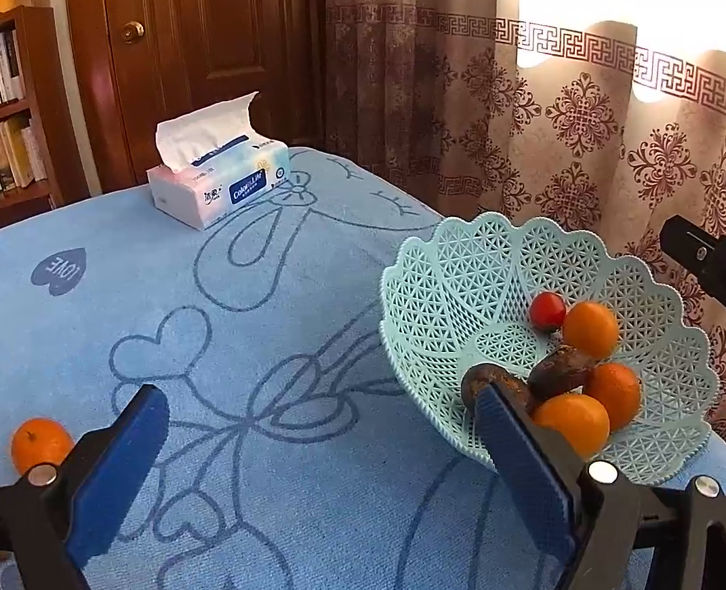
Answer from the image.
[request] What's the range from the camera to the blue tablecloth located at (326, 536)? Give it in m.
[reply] Maybe 0.171 meters.
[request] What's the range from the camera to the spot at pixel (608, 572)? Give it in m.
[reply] Maybe 0.047 meters.
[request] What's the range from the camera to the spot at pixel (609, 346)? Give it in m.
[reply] Maybe 0.241 meters.
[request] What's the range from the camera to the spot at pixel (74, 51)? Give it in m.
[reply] Maybe 0.876 meters.
